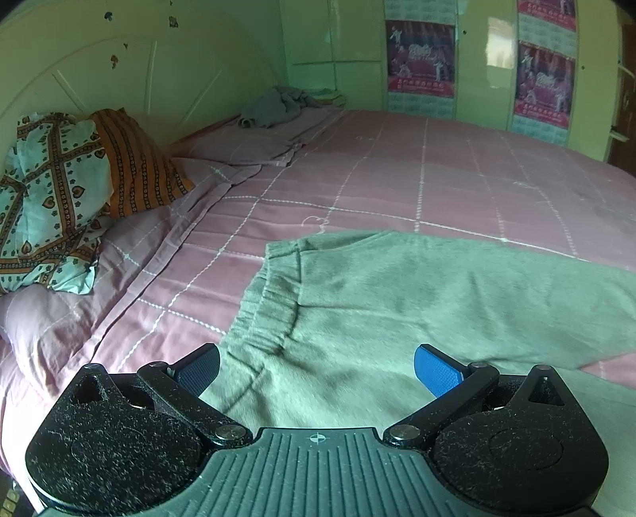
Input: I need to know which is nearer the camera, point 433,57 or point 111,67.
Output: Point 111,67.
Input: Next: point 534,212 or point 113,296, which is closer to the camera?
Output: Point 113,296.
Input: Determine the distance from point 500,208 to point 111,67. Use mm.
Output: 1028 millimetres.
